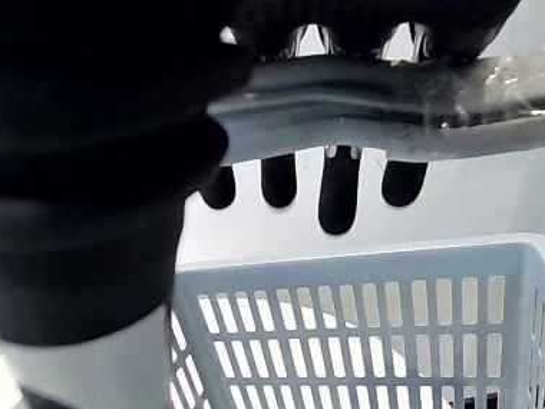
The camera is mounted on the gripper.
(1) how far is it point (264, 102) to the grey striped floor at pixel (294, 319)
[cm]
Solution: This image doesn't seem to have a grey striped floor in it.
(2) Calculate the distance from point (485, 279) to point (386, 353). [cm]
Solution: Looks like 8.5 centimetres.
